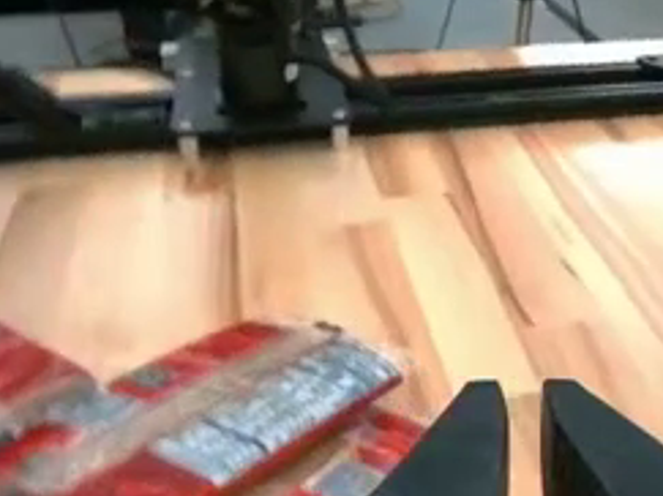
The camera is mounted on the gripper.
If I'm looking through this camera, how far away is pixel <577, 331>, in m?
Somewhere near 0.438 m.
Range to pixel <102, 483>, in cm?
I'd estimate 32.8 cm.
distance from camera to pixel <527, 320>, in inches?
Close to 17.6 in.
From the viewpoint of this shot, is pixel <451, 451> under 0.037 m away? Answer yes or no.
No.
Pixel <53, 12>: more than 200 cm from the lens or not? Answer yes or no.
No.
